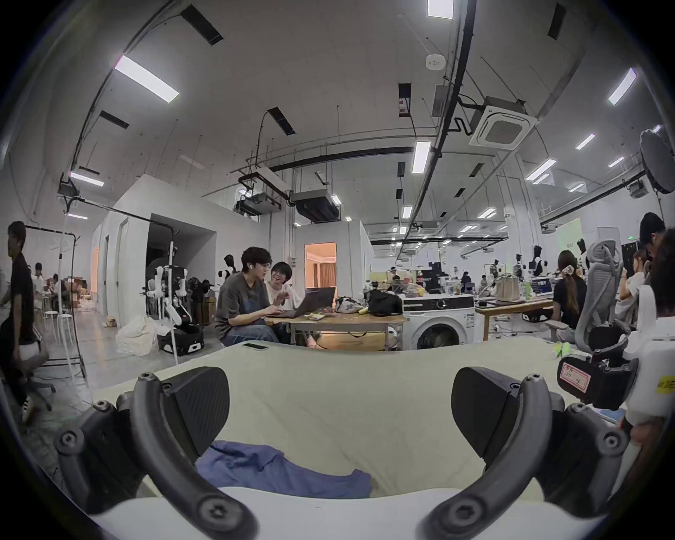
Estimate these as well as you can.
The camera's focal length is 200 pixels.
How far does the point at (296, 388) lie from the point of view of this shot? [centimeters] 66 centimeters or so.
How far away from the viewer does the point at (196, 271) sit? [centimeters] About 451 centimeters.
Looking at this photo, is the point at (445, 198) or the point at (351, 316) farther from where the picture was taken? The point at (445, 198) sits farther back.
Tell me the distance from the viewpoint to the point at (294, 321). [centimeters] 130 centimeters or so.
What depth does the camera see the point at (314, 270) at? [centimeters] I'd say 685 centimeters.
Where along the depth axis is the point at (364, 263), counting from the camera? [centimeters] Approximately 693 centimeters.
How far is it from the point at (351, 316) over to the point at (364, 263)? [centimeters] Around 563 centimeters, point to point.
